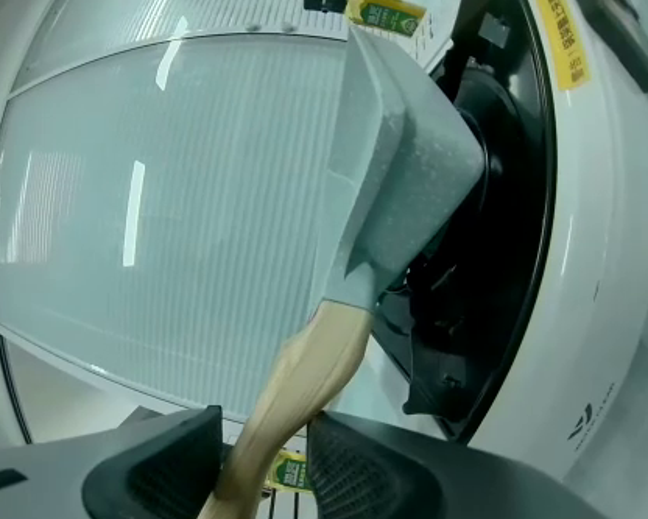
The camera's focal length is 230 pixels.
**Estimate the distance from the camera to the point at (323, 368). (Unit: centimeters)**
Approximately 9.8 centimeters.

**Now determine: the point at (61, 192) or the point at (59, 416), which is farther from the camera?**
The point at (59, 416) is deeper.

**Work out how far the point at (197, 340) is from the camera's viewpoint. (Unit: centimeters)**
Its depth is about 51.9 centimeters.

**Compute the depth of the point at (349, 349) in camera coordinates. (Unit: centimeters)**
Looks like 10.2 centimeters.

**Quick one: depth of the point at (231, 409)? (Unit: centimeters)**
It's about 54.9 centimeters away.

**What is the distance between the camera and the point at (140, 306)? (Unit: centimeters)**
Estimated at 48.9 centimeters.

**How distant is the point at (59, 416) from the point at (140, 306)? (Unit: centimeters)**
About 138.5 centimeters.

